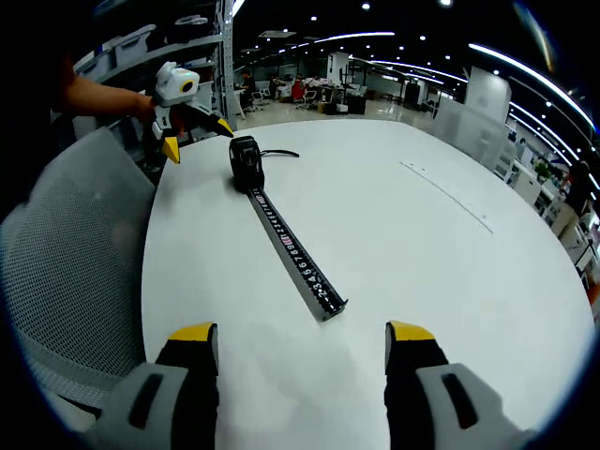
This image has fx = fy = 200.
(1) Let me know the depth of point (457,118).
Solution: 69.1 centimeters.
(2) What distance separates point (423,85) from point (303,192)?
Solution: 674.7 centimeters.
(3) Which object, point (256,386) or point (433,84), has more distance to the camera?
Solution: Point (433,84).
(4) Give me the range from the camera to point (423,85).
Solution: 396.7 centimeters.
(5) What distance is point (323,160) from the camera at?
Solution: 42.3 centimeters.
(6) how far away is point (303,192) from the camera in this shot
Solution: 32.7 centimeters.
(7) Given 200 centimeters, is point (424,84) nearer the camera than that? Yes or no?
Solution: No.
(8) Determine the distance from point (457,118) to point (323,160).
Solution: 93.5 centimeters.
